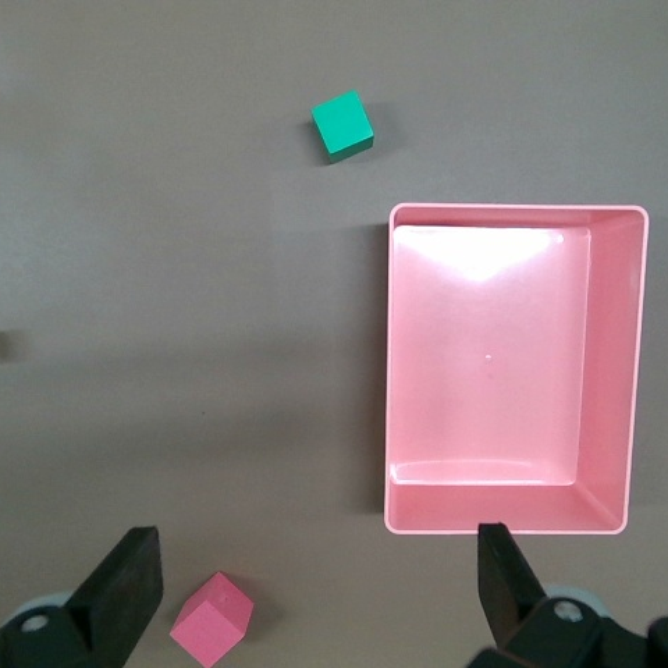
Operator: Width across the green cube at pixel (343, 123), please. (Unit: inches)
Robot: Just about 1.9 inches.
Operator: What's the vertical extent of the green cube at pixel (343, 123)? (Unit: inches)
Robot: Its top is 1.7 inches up.
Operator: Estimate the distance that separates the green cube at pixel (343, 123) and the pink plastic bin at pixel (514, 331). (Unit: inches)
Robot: It comes to 11.6 inches.
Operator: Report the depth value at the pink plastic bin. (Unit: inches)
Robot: The camera is 24.1 inches from the pink plastic bin.
